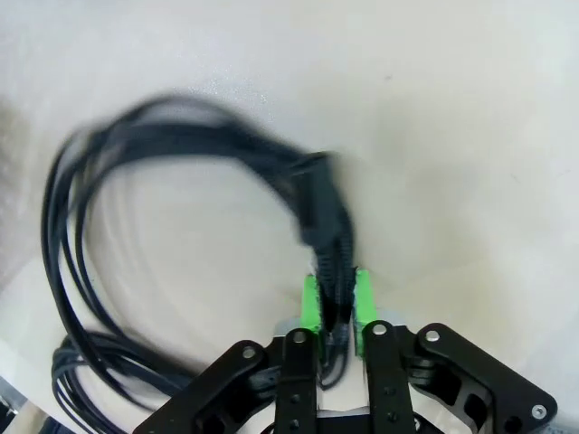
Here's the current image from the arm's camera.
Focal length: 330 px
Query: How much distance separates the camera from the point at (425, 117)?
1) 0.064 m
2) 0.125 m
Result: 2
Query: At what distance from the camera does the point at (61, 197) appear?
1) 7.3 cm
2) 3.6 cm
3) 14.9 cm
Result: 3
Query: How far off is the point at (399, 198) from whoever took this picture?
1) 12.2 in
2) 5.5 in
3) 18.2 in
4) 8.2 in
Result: 2
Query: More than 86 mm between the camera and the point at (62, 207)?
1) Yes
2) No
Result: 1
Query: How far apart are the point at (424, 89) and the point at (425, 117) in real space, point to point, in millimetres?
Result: 12 mm
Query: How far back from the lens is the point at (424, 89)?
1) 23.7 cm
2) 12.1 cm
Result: 2
